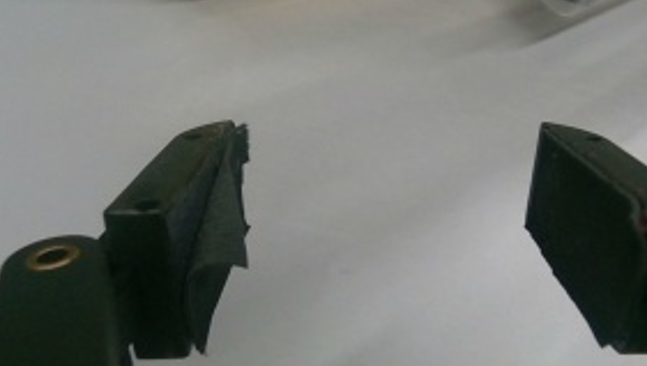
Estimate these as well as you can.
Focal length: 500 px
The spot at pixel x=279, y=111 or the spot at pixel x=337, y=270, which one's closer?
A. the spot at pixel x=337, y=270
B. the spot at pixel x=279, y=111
A
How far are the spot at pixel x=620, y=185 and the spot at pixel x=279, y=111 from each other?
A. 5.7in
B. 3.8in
A
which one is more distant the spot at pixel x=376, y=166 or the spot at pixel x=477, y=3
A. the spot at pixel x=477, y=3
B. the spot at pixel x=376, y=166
A
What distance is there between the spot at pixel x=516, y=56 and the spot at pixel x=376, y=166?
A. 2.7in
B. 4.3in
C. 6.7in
B
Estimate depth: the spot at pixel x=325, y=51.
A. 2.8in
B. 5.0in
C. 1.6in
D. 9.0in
D
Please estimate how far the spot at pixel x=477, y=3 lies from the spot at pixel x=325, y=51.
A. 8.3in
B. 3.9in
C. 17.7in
B
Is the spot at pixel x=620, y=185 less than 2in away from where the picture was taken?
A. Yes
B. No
B
